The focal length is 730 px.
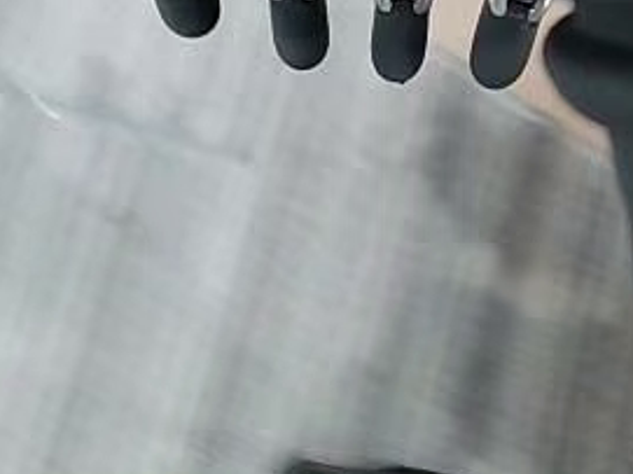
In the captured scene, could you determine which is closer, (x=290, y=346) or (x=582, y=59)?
(x=582, y=59)

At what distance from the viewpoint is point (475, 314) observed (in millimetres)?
590

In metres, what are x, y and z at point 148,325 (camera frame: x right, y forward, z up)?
(-0.139, 0.610, -0.074)

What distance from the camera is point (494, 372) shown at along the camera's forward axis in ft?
1.91

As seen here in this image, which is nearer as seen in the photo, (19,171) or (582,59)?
(582,59)

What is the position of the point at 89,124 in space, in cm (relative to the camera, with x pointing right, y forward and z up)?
(-19.5, 64.2, 9.7)

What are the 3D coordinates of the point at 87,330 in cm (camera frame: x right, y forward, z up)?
(-18.9, 61.3, -7.8)

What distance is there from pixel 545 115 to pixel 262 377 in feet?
1.05

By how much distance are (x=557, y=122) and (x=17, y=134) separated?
0.46 m

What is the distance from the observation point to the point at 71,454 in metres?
0.60

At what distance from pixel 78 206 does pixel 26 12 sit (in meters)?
0.18

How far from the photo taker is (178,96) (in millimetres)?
639

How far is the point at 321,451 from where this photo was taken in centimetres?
58.3

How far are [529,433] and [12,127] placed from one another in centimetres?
50.4

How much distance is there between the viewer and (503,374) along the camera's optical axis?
581mm

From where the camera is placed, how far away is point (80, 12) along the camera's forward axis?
658mm

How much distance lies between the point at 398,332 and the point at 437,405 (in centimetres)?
6.6

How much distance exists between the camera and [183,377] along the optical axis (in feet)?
1.97

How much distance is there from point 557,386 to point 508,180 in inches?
6.78

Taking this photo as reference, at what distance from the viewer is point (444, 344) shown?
588 mm

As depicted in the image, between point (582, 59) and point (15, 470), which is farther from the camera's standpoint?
point (15, 470)
